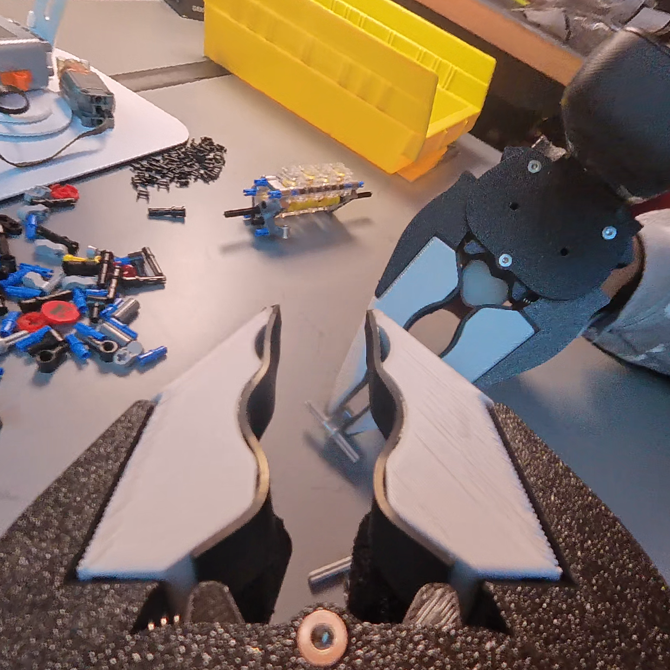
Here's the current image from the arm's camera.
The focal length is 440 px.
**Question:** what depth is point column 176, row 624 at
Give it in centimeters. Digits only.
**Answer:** 6.2

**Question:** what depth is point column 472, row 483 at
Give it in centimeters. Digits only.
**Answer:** 7.6

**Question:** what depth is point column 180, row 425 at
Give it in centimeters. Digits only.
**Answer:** 8.8

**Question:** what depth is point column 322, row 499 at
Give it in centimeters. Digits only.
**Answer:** 20.4

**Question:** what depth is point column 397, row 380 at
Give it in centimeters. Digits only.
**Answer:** 10.2

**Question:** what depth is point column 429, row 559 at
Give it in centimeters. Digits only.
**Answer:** 6.5

